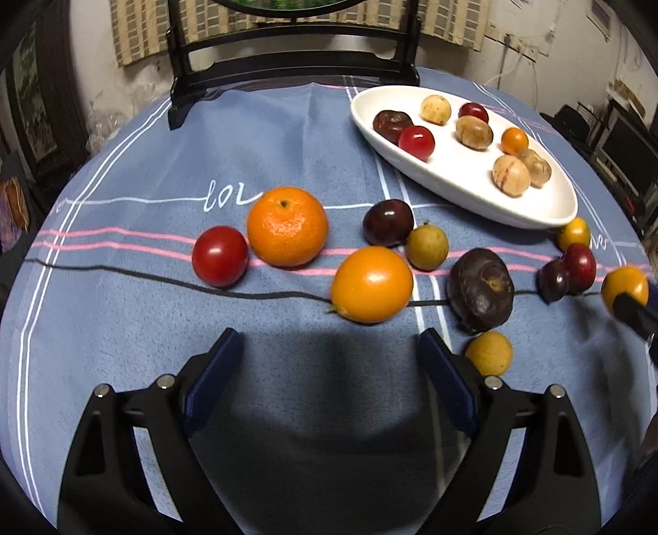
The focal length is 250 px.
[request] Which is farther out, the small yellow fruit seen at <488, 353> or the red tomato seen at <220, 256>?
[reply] The red tomato is further away.
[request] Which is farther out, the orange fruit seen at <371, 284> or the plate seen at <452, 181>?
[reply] The plate is further away.
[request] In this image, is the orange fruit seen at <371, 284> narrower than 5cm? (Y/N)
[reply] Y
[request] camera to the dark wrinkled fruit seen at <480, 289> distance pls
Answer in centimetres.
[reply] It's about 11.2cm away.
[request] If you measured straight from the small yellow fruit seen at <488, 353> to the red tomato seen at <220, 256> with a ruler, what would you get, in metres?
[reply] ~0.138m
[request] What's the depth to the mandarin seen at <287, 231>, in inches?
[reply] That's 4.8in.
